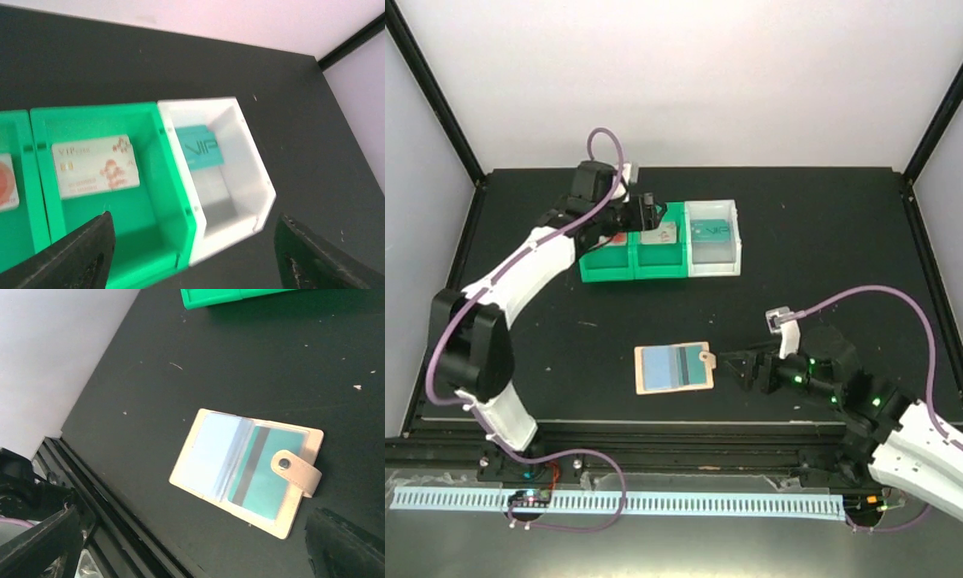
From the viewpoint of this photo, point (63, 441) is 64.7 centimetres away.
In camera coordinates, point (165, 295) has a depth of 57.8 centimetres.
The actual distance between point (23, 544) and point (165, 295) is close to 61.3 centimetres.
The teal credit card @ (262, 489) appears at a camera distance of 25.5 centimetres.
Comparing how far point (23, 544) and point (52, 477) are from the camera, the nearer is point (23, 544).
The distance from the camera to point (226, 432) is 30.6 centimetres.
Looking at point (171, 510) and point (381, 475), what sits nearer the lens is point (381, 475).
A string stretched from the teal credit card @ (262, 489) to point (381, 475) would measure 9.5 centimetres.
